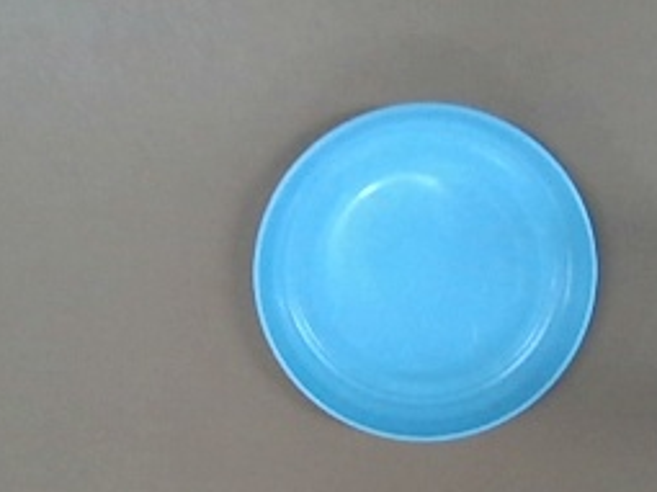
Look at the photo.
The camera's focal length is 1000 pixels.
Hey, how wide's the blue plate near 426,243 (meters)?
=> Around 0.198 meters, I'd say.
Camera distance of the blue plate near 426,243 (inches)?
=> Around 23.6 inches.
